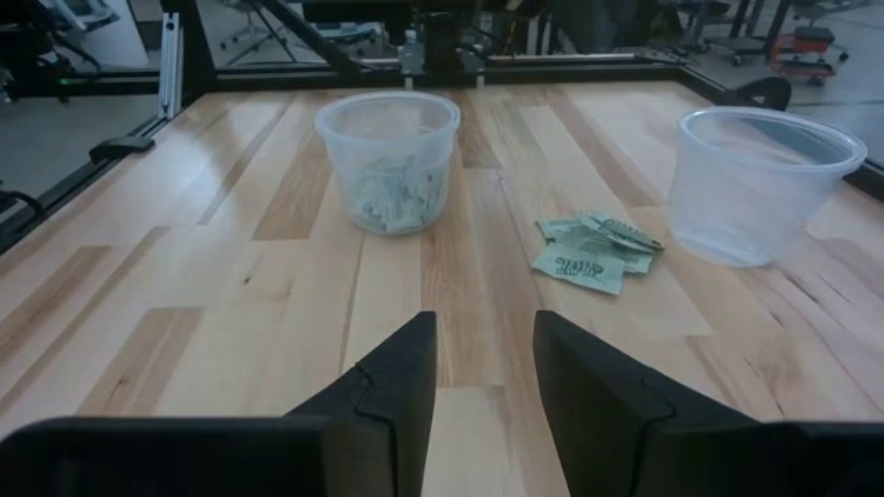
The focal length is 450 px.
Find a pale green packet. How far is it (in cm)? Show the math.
Location: (590, 269)
Opposite edges: (540, 255), (622, 278)
Span in the image = √((622 − 540)² + (278 − 255)²) = 85 px
Real span ≈ 5.9 cm
Distance from the camera = focal length × real span ÷ span in the image = 450 × 5.9 ÷ 85 = 31.2 cm
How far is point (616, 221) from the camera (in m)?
0.353
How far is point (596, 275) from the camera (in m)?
0.309
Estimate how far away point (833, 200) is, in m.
0.395
